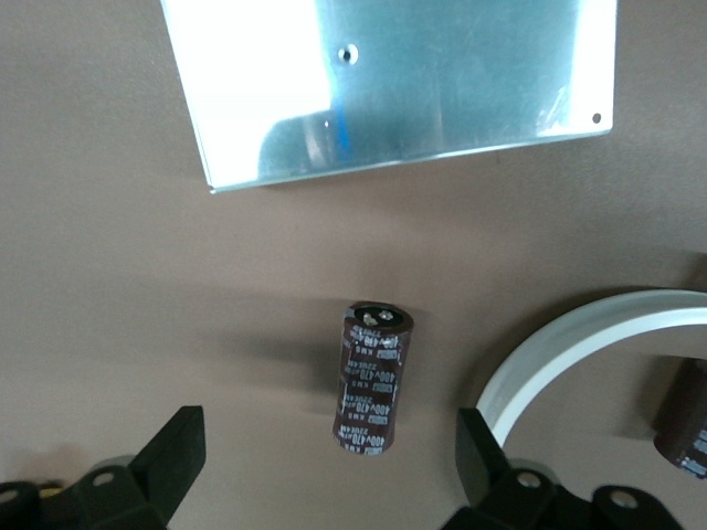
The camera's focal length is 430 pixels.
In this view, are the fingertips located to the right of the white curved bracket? nope
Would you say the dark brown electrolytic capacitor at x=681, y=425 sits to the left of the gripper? nope
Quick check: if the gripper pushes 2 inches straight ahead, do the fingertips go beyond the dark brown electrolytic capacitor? yep
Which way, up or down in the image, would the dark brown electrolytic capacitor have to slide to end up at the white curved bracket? up
